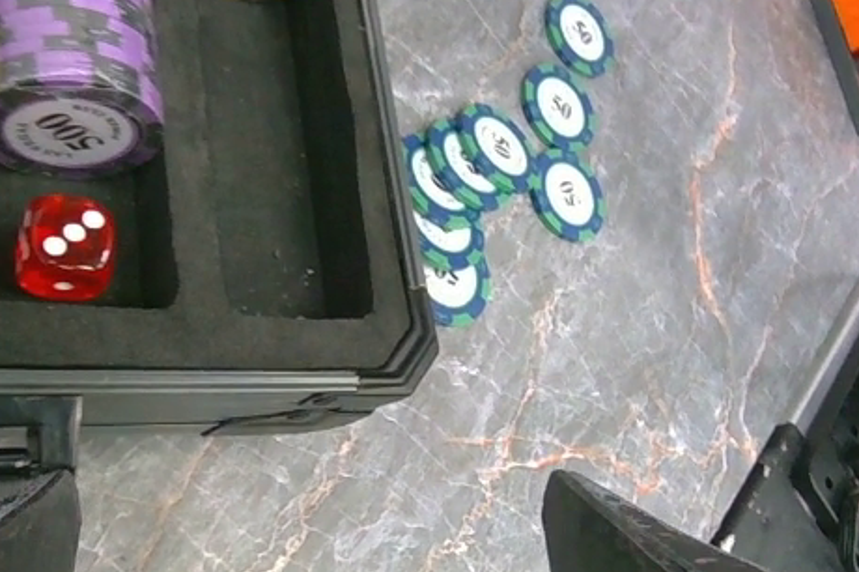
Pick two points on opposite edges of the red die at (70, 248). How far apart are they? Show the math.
True size ≈ 1.9 cm
Edges: (18, 244), (115, 252)
Size in pixels = sqrt((115 - 18)^2 + (252 - 244)^2) = 97 px
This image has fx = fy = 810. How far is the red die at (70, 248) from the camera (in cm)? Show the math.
Distance from the camera = focal length * true size / size in pixels = 810 * 1.9 / 97 = 15.9 cm
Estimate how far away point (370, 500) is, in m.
0.260
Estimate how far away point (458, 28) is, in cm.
32.3
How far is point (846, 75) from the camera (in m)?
0.475
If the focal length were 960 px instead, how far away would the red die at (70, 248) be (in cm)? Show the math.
Distance from the camera = focal length * true size / size in pixels = 960 * 1.9 / 97 = 18.8 cm
